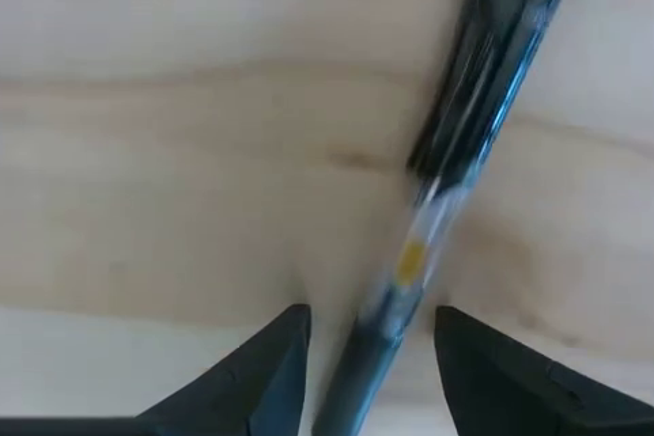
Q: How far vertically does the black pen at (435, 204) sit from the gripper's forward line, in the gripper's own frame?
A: Up by 3 centimetres
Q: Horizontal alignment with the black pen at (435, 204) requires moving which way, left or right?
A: Right
